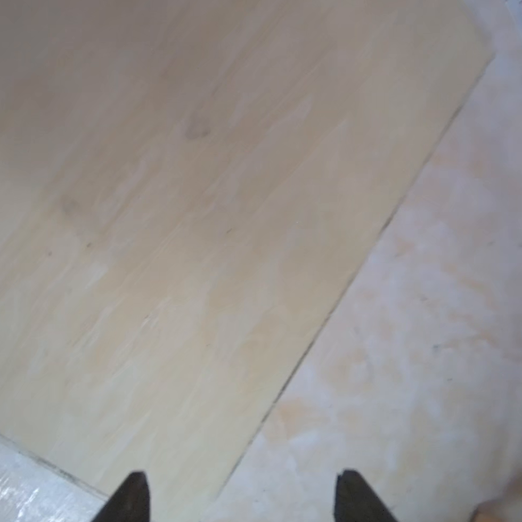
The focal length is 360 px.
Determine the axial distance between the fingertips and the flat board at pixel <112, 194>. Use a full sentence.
In the gripper's forward direction, the gap from the tips to the flat board at pixel <112, 194> measures 15.1 cm.
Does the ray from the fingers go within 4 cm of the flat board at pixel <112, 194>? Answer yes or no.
no
